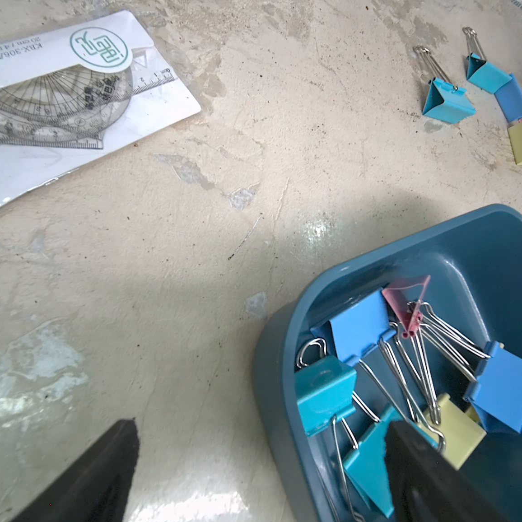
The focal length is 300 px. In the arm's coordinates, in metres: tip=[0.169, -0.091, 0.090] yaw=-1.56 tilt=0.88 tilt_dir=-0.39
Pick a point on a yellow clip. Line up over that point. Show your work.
Yellow clip: at (464, 433)
Going straight down, the gripper lands at: (210, 410)
Gap right in the image ~ 0.171 m
Gap up in the image ~ -0.021 m
Image right, in the arm's axes = (cos(yaw), sin(yaw)) = (cos(-1.56), sin(-1.56)) = (0.011, -1.000)
Image up, in the arm's axes = (-sin(yaw), cos(yaw)) = (1.000, 0.011)
Move = gap right * image right + gap up * image up = 0.171 * (0.011, -1.000) + (-0.021) * (1.000, 0.011) = (-0.019, -0.171) m
Target = tip + move = (0.169, -0.091) + (-0.019, -0.171) = (0.150, -0.262) m
Length of the move = sqrt((-0.019)**2 + (-0.171)**2) = 0.172 m
Lined up before the move (within 0.02 m)? 0.172 >= 0.02, so no
